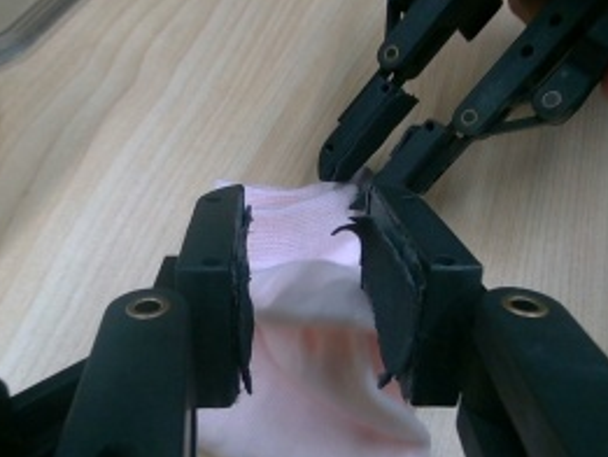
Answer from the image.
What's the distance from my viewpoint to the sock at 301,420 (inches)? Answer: 5.7in
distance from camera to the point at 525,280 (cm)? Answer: 18.4cm
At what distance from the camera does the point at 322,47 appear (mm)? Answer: 248mm
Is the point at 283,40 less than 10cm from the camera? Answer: no
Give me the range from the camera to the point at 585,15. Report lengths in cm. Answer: 14.2cm
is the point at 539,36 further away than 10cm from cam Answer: yes
